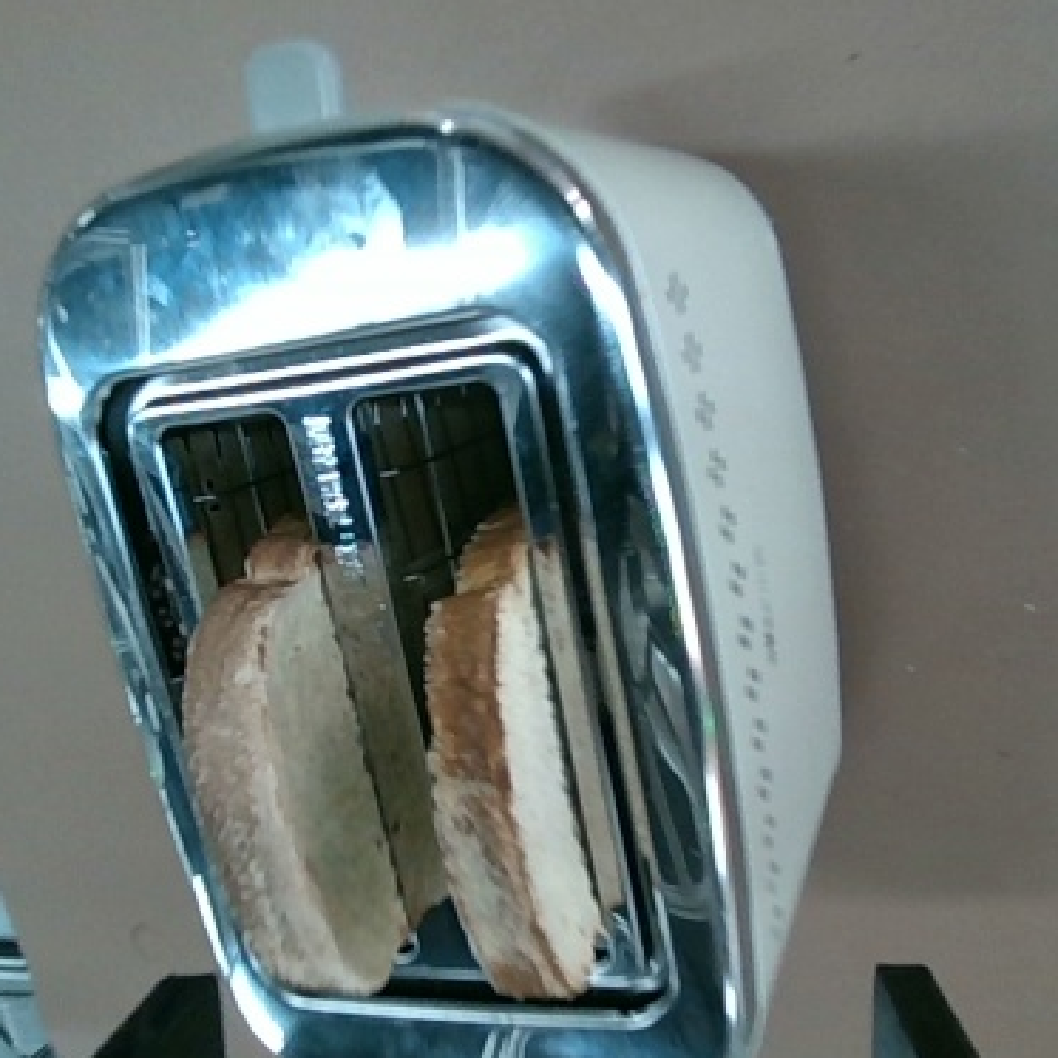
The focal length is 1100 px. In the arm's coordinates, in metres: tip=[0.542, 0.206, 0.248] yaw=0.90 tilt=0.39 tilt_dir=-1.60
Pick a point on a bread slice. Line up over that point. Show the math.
Bread slice: pixel (506, 809)
Where the gripper would land: (692, 753)
Error right in the image ≈ -0.025 m
Error up in the image ≈ 0.004 m
Image right, in the arm's axes = (cos(yaw), sin(yaw)) = (cos(0.90), sin(0.90)) = (0.622, 0.783)
Image up, in the arm's axes = (-sin(yaw), cos(yaw)) = (-0.783, 0.622)
Move = error right × image right + error up × image up = -0.025 × (0.622, 0.783) + 0.004 × (-0.783, 0.622) = (-0.019, -0.017) m
New position = tip + move = (0.542, 0.206) + (-0.019, -0.017) = (0.523, 0.189) m
Distance to move = √((-0.019)² + (-0.017)²) = 0.025 m
Lined up to begin with (within 0.02 m)? 0.025 ≥ 0.02, so no
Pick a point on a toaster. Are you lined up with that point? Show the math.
Toaster: pixel (384, 327)
Where the gripper would land: (692, 753)
Error right in the image ≈ -0.062 m
Error up in the image ≈ 0.090 m
Image right, in the arm's axes = (cos(yaw), sin(yaw)) = (cos(0.90), sin(0.90)) = (0.622, 0.783)
Image up, in the arm's axes = (-sin(yaw), cos(yaw)) = (-0.783, 0.622)
Move = error right × image right + error up × image up = -0.062 × (0.622, 0.783) + 0.090 × (-0.783, 0.622) = (-0.109, 0.007) m
New position = tip + move = (0.542, 0.206) + (-0.109, 0.007) = (0.433, 0.213) m
Distance to move = √((-0.109)² + 0.007²) = 0.109 m
Lined up (within 0.02 m)? 0.109 ≥ 0.02, so no
